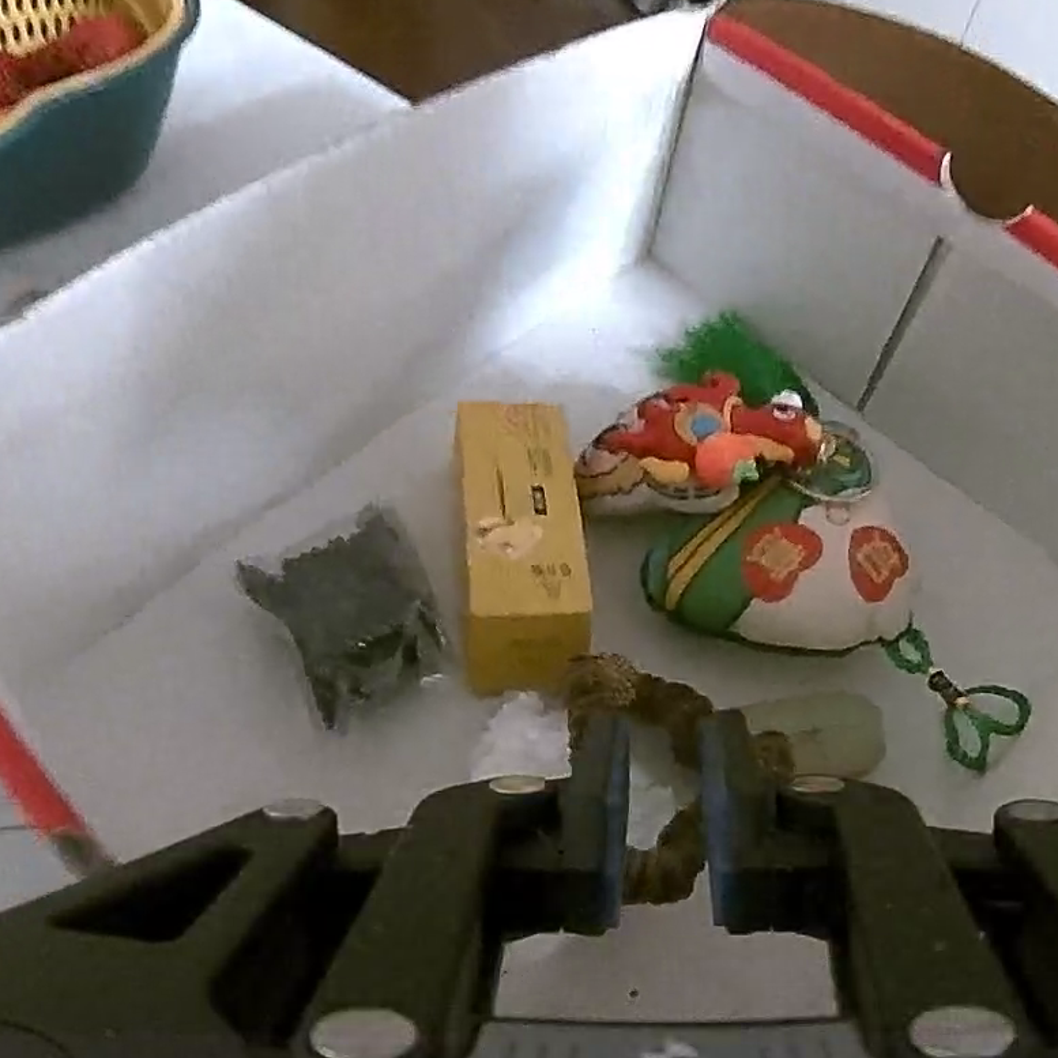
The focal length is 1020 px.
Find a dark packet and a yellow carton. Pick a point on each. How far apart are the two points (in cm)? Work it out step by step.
Dark packet: at (350, 607), depth: about 24.8 cm
Yellow carton: at (523, 523), depth: about 26.6 cm
Gap across the image: about 4.7 cm
Depth gap = 26.6 - 24.8 = 1.8 cm
Total distance = sqrt(gap across the image^2 + depth gap^2) = sqrt(4.7^2 + 1.8^2) = 5.0 cm
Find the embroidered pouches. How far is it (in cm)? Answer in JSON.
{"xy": [772, 537], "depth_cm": 27.2}
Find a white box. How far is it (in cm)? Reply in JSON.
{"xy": [241, 305], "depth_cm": 22.8}
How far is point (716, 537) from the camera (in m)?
0.275
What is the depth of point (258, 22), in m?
0.450
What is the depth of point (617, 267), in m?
0.374
